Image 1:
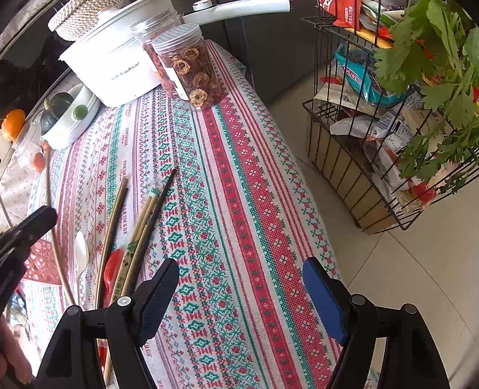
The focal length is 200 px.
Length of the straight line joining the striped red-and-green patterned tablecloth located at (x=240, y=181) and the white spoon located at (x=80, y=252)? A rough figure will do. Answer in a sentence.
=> The straight-line distance between the striped red-and-green patterned tablecloth located at (x=240, y=181) and the white spoon located at (x=80, y=252) is 231 mm.
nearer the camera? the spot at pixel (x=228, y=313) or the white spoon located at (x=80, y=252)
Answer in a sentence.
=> In this photo, of the spot at pixel (x=228, y=313) and the white spoon located at (x=80, y=252), the one closer to the camera is the spot at pixel (x=228, y=313).
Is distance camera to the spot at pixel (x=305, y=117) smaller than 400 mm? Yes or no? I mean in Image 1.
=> No
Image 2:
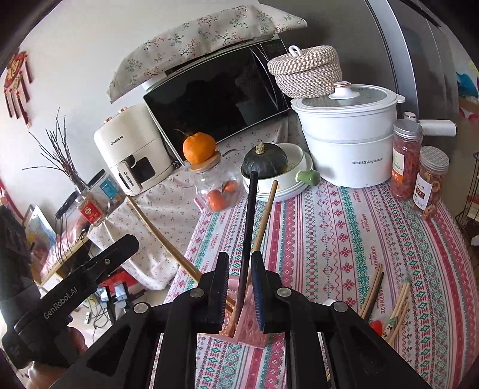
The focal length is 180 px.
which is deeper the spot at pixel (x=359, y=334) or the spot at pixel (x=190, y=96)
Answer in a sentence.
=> Between the spot at pixel (x=190, y=96) and the spot at pixel (x=359, y=334), the one that lies farther from the camera is the spot at pixel (x=190, y=96).
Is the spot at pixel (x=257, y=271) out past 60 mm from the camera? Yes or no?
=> Yes
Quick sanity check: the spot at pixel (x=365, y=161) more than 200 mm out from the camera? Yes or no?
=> Yes
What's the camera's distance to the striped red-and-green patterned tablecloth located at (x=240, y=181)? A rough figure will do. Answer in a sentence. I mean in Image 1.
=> In camera coordinates, the striped red-and-green patterned tablecloth located at (x=240, y=181) has a depth of 198 mm.
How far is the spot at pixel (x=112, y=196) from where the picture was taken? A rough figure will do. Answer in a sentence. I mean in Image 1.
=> The distance between the lens and the spot at pixel (x=112, y=196) is 232 mm.
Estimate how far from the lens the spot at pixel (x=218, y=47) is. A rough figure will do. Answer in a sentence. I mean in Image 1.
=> The spot at pixel (x=218, y=47) appears at a camera distance of 356 mm.
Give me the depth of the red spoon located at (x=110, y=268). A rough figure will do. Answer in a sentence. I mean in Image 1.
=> Along the camera's viewing axis, the red spoon located at (x=110, y=268) is 176 mm out.
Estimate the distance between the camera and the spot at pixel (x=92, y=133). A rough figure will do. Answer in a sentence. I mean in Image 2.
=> The camera sees the spot at pixel (x=92, y=133) at a depth of 606 mm.
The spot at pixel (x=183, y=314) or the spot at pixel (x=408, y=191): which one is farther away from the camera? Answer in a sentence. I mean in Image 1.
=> When the spot at pixel (x=183, y=314) and the spot at pixel (x=408, y=191) are compared by camera distance, the farther is the spot at pixel (x=408, y=191).
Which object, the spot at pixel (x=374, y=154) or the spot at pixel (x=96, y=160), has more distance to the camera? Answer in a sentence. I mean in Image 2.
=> Comparing the spot at pixel (x=374, y=154) with the spot at pixel (x=96, y=160), the object at greater depth is the spot at pixel (x=96, y=160).
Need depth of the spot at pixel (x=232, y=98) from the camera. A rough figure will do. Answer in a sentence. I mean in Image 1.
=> Along the camera's viewing axis, the spot at pixel (x=232, y=98) is 256 mm out.
